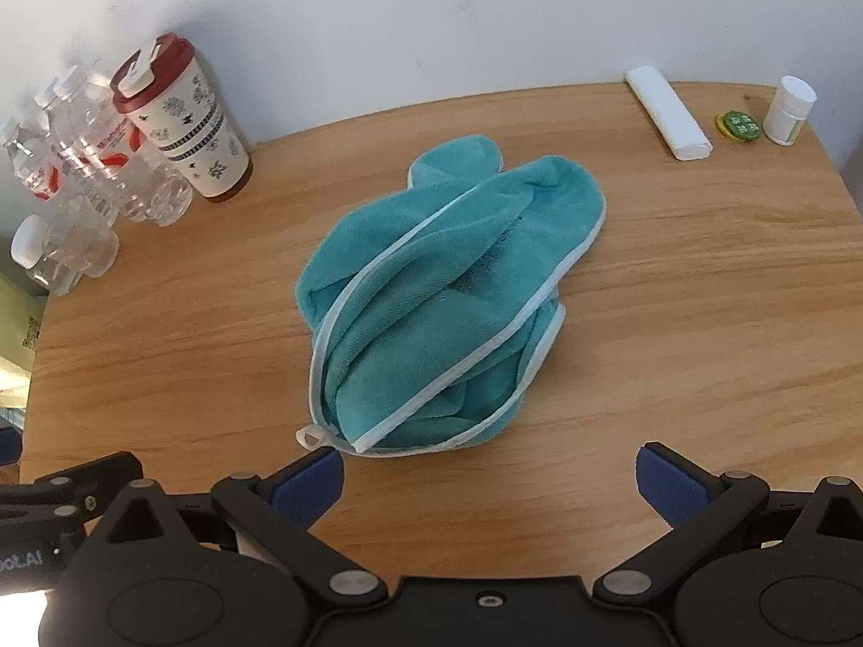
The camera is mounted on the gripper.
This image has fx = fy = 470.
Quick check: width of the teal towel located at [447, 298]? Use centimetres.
16.6 centimetres
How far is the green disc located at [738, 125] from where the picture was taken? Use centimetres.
37.8 centimetres
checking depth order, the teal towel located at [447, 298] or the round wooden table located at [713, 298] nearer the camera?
The teal towel
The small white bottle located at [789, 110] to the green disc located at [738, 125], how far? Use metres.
0.059 metres
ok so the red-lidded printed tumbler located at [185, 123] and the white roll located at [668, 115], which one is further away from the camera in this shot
The white roll
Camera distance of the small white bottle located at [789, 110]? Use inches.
13.4 inches
